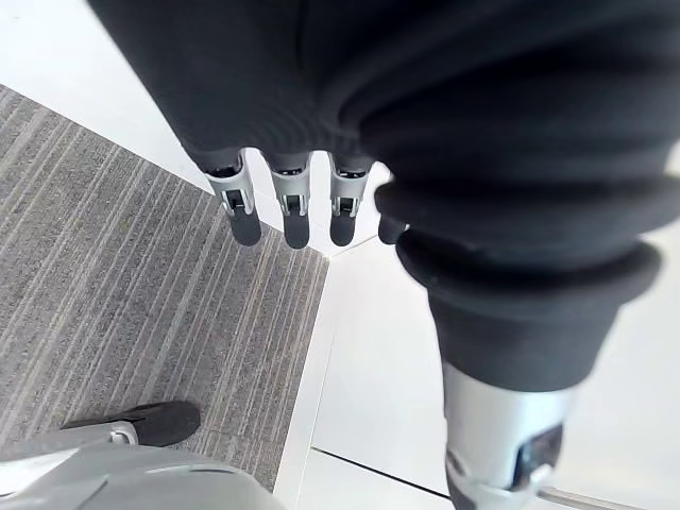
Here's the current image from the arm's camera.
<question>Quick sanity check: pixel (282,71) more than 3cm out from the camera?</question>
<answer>yes</answer>
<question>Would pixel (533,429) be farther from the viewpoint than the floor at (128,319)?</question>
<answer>no</answer>
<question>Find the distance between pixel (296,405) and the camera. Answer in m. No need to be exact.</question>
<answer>0.71m</answer>
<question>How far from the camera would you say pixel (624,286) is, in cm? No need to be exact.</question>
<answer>6cm</answer>
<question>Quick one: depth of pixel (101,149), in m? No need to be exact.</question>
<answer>0.63m</answer>
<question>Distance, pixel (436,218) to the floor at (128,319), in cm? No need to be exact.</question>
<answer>67cm</answer>
